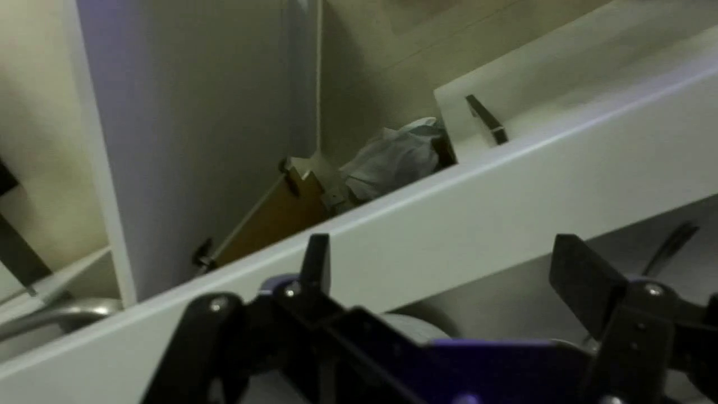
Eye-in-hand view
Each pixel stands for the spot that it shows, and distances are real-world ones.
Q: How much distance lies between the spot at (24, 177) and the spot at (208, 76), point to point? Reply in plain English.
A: About 1.27 metres apart.
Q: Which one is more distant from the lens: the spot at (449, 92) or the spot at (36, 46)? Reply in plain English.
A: The spot at (36, 46), it's more distant.
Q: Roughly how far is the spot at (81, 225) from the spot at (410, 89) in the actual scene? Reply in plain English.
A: 1.31 metres
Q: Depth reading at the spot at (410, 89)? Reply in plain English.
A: It's about 1.21 metres away.
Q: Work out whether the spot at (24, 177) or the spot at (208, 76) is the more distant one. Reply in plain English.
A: the spot at (24, 177)
